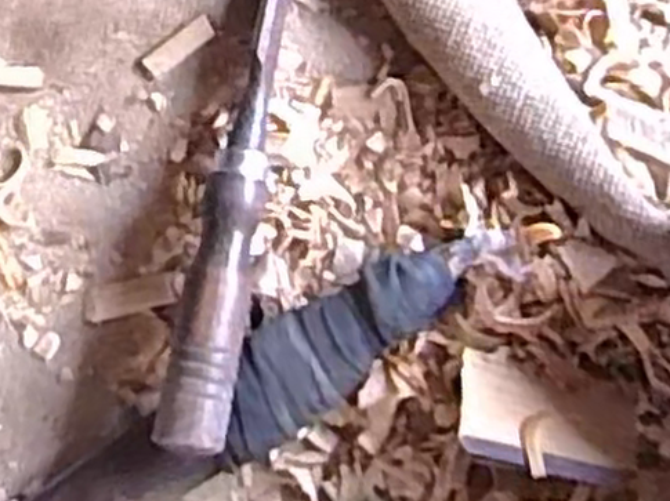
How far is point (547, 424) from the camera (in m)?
0.363
